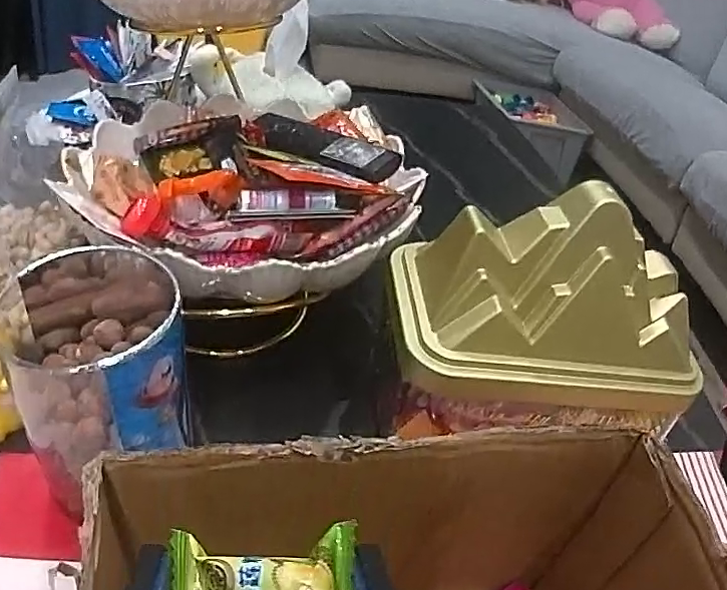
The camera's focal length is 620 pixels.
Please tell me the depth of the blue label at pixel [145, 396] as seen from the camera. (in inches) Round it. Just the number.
11
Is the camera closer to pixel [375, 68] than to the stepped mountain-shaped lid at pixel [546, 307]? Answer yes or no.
No.
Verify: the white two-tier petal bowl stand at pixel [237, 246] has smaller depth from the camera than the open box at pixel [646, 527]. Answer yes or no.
No.
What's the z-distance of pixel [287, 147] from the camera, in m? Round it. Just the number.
0.51
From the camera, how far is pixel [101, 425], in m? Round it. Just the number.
0.27
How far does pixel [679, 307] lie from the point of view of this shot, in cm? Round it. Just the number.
36
